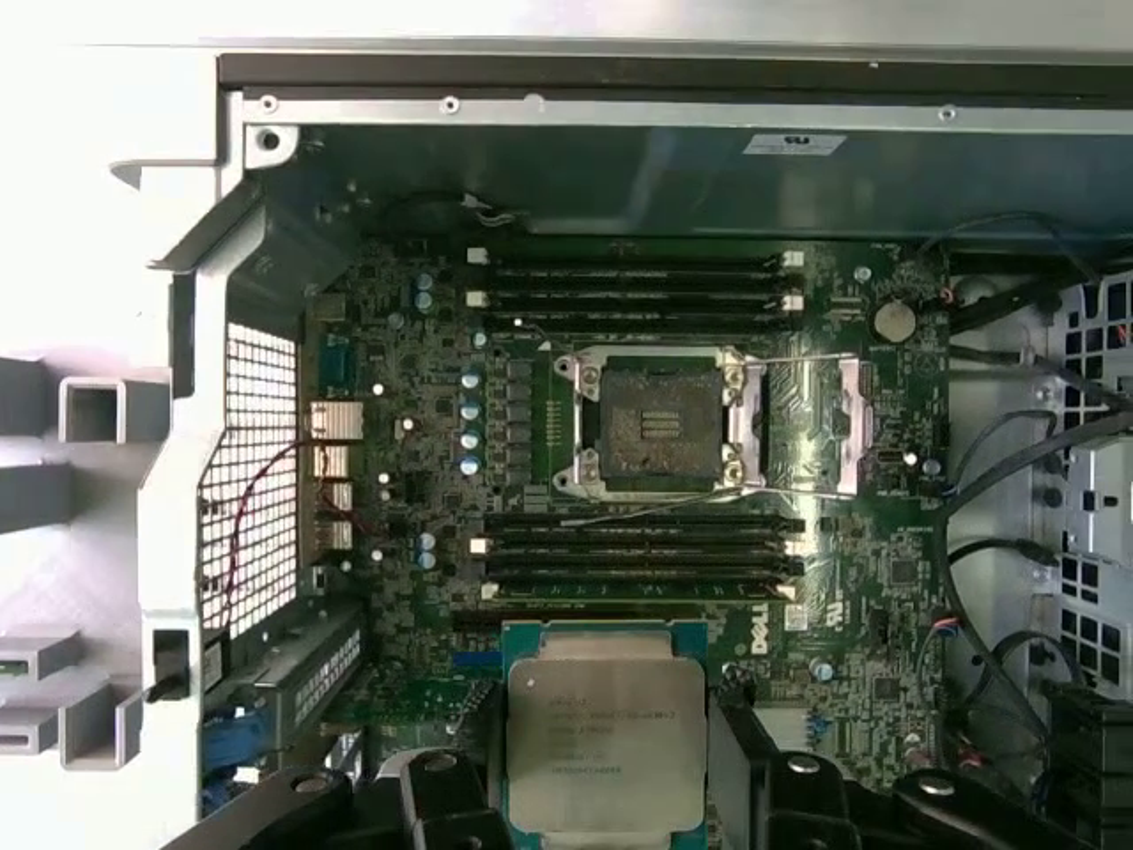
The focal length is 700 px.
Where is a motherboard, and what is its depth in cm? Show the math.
Location: (620, 429)
Edge pixels: (350, 499), (929, 517)
Apparent size = √((929 − 350)² + (517 − 499)²) = 579 px
True size ≈ 28.4 cm
Distance from the camera = focal length × true size ÷ apparent size = 700 × 28.4 ÷ 579 = 34.3 cm
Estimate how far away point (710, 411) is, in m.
0.34
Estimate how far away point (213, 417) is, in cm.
20.5
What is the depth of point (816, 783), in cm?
10.5
